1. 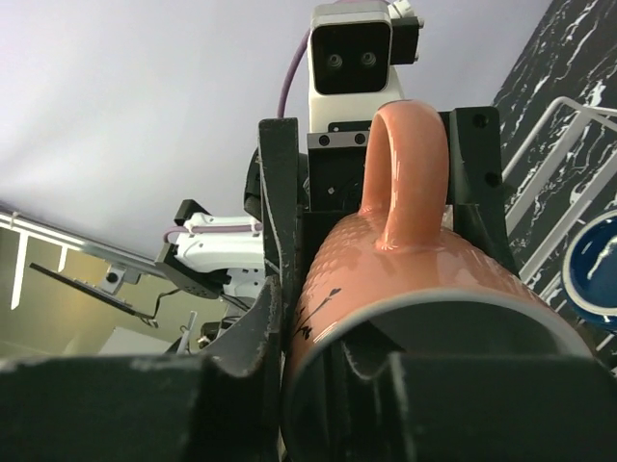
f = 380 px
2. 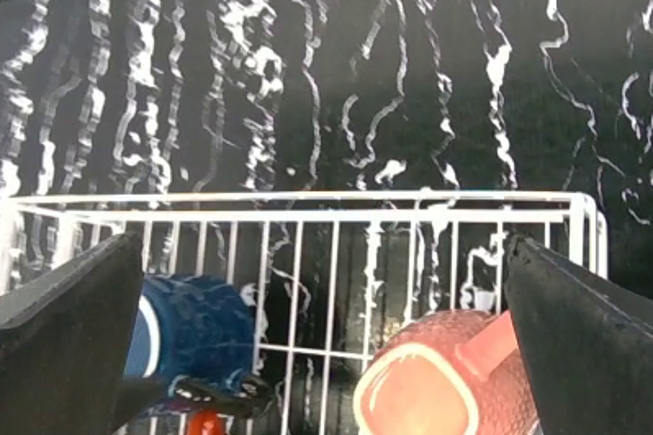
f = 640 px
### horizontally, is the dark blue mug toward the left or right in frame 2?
Left.

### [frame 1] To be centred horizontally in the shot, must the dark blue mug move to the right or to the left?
Left.

